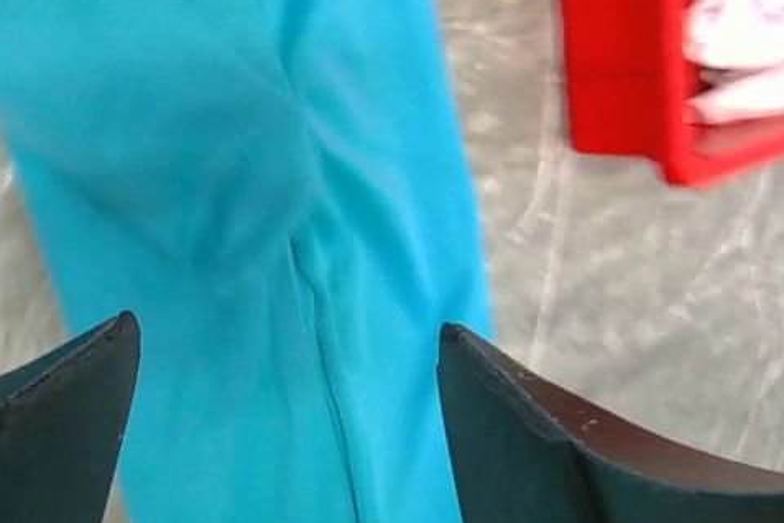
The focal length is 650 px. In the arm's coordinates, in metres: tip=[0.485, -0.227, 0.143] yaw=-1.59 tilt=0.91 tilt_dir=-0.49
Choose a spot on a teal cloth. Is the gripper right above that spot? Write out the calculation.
Teal cloth: pixel (194, 43)
Where the gripper would land: (137, 270)
Gap right in the image ≈ 0.021 m
Gap up in the image ≈ 0.089 m
Image right, in the arm's axes = (cos(yaw), sin(yaw)) = (cos(-1.59), sin(-1.59)) = (-0.019, -1.000)
Image up, in the arm's axes = (-sin(yaw), cos(yaw)) = (1.000, -0.019)
Move = gap right × image right + gap up × image up = 0.021 × (-0.019, -1.000) + 0.089 × (1.000, -0.019) = (0.089, -0.023) m
Target = tip + move = (0.485, -0.227) + (0.089, -0.023) = (0.574, -0.250) m
Distance to move = √(0.089² + (-0.023)²) = 0.092 m
Lined up (within 0.02 m)? 0.092 ≥ 0.02, so no
